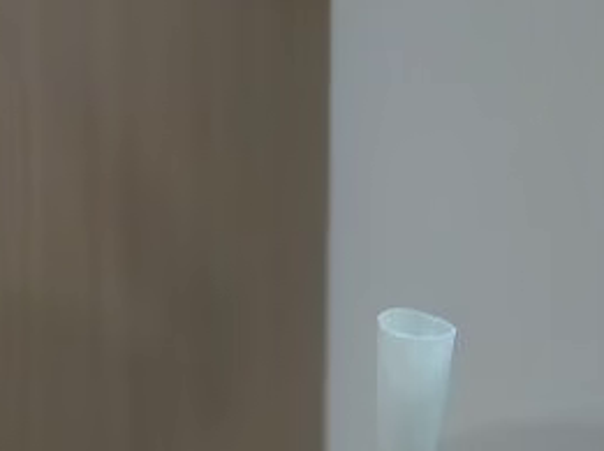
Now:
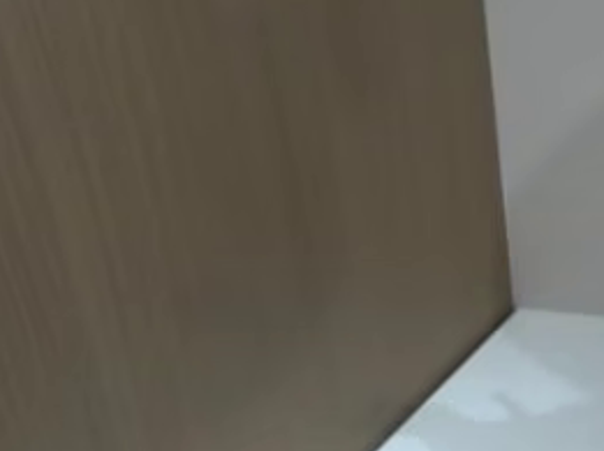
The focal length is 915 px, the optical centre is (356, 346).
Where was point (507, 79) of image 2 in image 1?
[338, 423]
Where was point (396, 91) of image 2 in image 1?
[242, 425]
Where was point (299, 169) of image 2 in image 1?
out of view
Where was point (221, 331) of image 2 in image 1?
out of view
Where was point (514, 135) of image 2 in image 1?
out of view
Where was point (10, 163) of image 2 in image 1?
out of view
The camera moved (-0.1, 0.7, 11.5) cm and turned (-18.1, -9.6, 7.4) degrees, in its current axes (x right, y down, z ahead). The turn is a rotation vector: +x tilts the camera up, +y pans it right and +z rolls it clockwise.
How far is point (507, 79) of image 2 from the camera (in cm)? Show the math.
In image 1: (338, 423)
Lens distortion: small
Without the rotation = (338, 423) rotated by (18.1, 9.6, -7.4) degrees = (486, 121)
Disparity in y = 121 - 79 = 42 px
Pixels from centre = 121 - 346 = -225 px
Depth = (focal length * move down - pixels from centre * move ahead) / disparity = (915 * 0.7 - (-225) * 11.5) / 42 = (640.5 - (-2587.5)) / 42 = 3228 / 42 = 76.9 cm
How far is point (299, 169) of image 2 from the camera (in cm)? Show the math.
In image 1: out of view, so can't triangulate
Depth ≈ 55.3 cm
